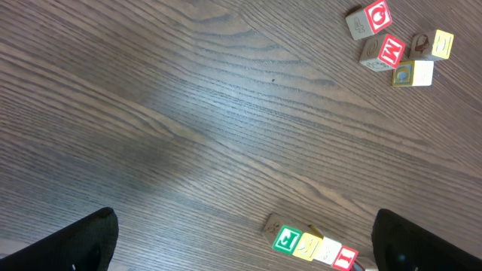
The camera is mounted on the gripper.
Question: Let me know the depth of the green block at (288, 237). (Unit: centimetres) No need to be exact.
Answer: 27 centimetres

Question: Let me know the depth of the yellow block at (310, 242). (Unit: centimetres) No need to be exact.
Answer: 28 centimetres

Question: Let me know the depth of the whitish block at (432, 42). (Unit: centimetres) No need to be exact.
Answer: 29 centimetres

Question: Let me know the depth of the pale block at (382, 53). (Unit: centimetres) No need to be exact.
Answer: 27 centimetres

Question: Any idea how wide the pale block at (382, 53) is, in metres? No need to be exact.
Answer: 0.04 metres

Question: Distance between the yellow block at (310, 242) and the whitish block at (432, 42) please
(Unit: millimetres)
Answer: 282 millimetres

